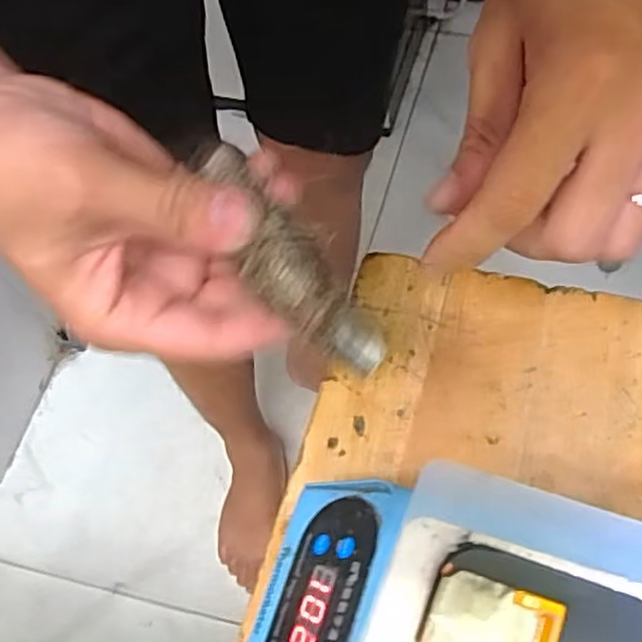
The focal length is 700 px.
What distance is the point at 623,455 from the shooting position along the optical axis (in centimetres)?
29.3

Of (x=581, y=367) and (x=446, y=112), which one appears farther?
(x=446, y=112)

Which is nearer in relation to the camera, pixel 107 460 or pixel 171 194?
pixel 171 194

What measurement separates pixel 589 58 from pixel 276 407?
0.957m

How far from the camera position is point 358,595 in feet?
0.698

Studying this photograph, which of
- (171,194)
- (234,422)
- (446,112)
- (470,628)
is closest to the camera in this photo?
(470,628)

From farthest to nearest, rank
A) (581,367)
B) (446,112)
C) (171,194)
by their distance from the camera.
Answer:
(446,112), (581,367), (171,194)

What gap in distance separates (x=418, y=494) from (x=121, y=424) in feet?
3.277

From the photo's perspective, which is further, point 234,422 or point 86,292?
point 234,422

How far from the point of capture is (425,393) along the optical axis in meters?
0.322

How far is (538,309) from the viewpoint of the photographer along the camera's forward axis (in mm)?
335

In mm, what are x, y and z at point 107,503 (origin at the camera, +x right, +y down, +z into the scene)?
(-310, 271, 1045)

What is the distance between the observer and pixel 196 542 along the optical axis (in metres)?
0.994

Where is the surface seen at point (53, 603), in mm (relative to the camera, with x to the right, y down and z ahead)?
(-366, 392, 972)

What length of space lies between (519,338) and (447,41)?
43.40 inches

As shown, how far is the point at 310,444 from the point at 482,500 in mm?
163

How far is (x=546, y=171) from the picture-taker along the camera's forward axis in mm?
229

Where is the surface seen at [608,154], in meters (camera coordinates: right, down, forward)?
(0.095, -0.054, 0.230)

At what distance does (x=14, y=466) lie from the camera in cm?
107.9

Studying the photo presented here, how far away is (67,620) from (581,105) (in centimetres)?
97.4

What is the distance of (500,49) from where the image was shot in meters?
0.251

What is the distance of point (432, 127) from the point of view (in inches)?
51.11

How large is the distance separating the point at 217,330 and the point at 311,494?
7.0 cm
